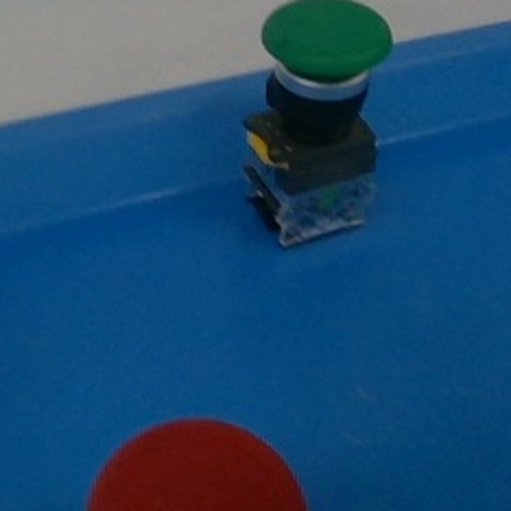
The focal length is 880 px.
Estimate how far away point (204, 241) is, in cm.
29.8
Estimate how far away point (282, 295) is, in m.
0.282
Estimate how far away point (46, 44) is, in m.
0.405
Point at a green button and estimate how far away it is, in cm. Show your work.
Location: (328, 38)
Endpoints: (263, 39), (391, 39)
Size in the image = 391 - 263 = 128 px
True size ≈ 3.8 cm
Depth = focal length · true size / size in the image = 880 · 3.8 / 128 = 26.1 cm
